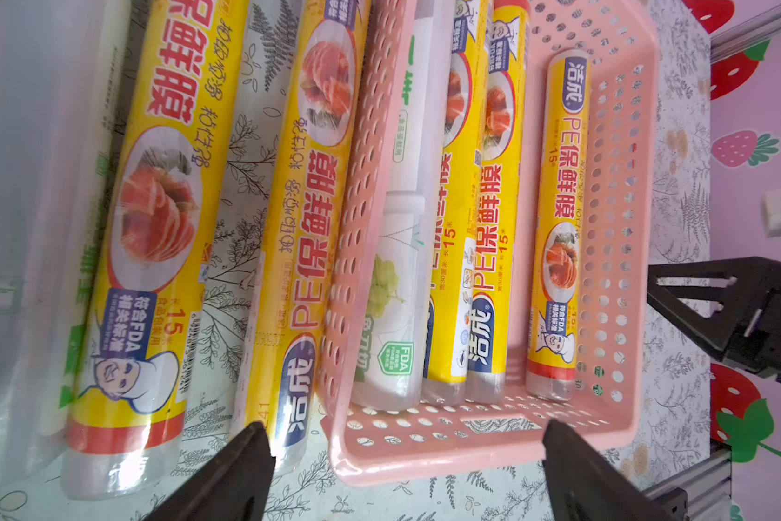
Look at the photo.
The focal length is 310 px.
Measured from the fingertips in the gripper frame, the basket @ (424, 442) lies 6 mm to the right, 66 mm down and 41 mm forward.
